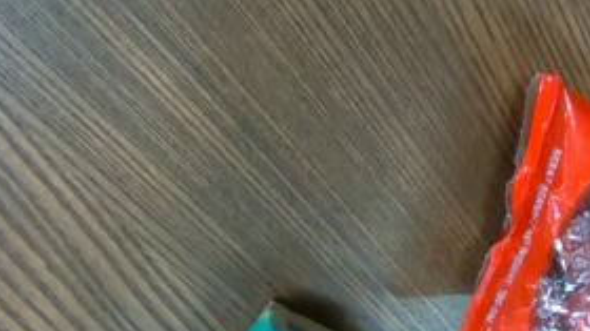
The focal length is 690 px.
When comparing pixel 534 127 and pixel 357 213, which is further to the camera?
pixel 357 213

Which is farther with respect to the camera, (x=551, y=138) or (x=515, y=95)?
(x=515, y=95)

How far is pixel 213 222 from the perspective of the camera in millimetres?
229

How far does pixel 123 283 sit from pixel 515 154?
0.140m

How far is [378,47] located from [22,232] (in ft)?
0.408

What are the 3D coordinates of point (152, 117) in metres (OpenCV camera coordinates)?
(-0.042, -0.014, 0.214)

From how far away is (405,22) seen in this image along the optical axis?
210 millimetres

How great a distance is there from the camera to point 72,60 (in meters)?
0.205

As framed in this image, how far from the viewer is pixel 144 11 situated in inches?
7.96

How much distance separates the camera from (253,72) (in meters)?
0.212

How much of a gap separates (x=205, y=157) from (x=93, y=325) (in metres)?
0.072

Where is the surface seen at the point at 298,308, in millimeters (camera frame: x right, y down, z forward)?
(2, 52, 245)

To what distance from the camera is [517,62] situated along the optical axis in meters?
0.219

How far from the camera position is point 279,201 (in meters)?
0.229

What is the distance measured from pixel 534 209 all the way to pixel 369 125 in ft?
0.193

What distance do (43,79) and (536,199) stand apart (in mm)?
149

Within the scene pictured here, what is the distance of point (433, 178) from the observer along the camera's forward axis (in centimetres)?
23.2

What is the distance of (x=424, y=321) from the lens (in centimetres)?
25.5

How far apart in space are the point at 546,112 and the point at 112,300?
0.153 m

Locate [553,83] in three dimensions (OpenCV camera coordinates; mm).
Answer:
(77, -24, 197)

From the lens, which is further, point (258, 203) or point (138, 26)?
point (258, 203)
